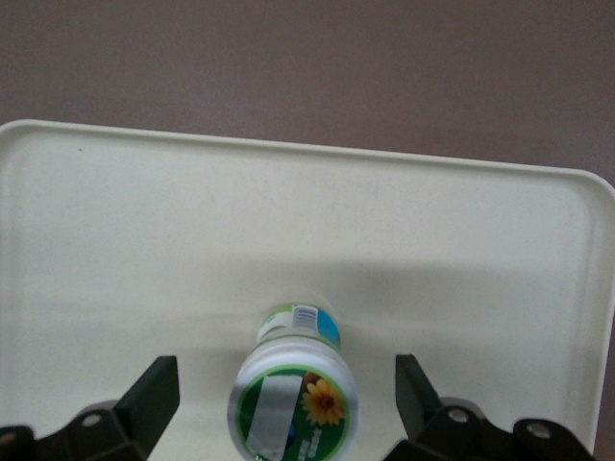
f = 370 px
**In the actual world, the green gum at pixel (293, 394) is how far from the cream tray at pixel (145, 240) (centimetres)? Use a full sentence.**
The Euclidean distance from the green gum at pixel (293, 394) to the cream tray at pixel (145, 240) measures 13.8 centimetres.

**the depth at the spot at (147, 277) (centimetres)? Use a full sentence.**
The camera is separated from the spot at (147, 277) by 22.9 centimetres.

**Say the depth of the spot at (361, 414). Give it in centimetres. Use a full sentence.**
Measured from the camera, the spot at (361, 414) is 23.7 centimetres away.

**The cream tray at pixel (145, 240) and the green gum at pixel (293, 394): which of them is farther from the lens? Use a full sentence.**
Ranking the cream tray at pixel (145, 240) and the green gum at pixel (293, 394) by depth, the farther comes out as the cream tray.

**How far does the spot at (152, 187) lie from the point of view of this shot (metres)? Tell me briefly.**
The depth of the spot at (152, 187) is 0.226 metres.

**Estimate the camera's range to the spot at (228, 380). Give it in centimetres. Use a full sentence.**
In camera coordinates, the spot at (228, 380) has a depth of 23.5 centimetres.

